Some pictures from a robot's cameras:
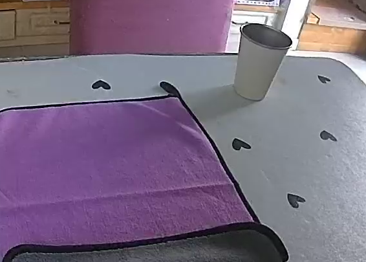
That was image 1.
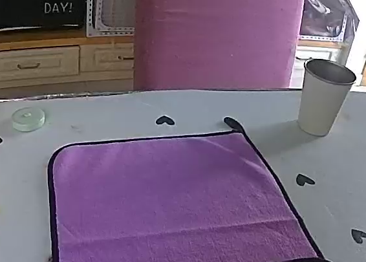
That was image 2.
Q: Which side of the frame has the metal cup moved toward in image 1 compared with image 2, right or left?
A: Left
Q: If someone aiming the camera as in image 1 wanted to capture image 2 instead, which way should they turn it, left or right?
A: Left
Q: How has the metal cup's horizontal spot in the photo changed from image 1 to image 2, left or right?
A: Right
